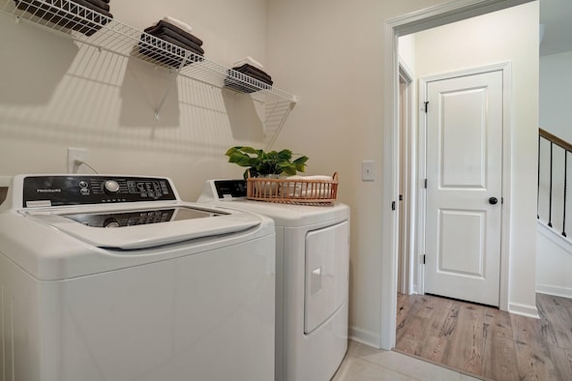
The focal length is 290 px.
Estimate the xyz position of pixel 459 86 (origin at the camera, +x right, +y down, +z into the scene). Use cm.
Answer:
(153, -92, 248)

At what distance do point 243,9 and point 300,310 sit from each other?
2.02 m

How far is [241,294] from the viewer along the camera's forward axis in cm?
86

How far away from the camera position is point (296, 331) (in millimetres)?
1191

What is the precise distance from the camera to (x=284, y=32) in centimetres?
217

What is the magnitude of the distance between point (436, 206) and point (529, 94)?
1125 mm

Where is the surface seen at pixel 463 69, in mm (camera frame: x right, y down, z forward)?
(1563, -1070, 2470)

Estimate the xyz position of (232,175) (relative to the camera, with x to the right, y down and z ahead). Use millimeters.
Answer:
(-372, -106, 2040)

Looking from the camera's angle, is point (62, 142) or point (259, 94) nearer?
point (62, 142)

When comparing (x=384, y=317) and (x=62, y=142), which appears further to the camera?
(x=384, y=317)

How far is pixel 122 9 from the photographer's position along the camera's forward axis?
4.50 feet

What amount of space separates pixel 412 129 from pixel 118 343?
2661 mm

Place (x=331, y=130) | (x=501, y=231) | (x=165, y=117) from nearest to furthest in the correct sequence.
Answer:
(x=165, y=117)
(x=331, y=130)
(x=501, y=231)

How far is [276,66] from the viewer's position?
2.21 metres

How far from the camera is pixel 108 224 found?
0.82 m

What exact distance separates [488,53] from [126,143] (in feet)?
9.26

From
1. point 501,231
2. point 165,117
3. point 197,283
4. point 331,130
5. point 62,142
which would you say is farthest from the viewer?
point 501,231

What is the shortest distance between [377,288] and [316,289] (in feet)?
2.11

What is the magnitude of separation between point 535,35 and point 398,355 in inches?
102

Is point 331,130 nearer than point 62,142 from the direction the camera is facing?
No

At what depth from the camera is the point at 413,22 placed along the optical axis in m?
1.61

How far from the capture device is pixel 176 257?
27.2 inches

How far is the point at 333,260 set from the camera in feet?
4.60
